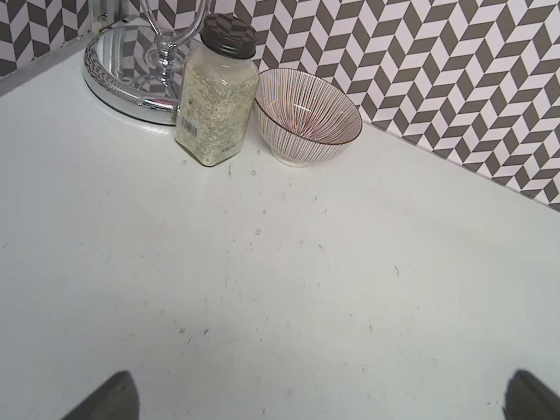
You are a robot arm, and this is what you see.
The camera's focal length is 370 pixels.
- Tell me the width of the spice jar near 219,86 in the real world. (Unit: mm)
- I'd say 58 mm.
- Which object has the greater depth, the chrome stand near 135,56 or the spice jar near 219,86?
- The chrome stand is the more distant one.
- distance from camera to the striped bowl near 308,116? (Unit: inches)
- Around 16.3 in.
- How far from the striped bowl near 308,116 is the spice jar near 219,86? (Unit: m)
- Roughly 0.141 m.
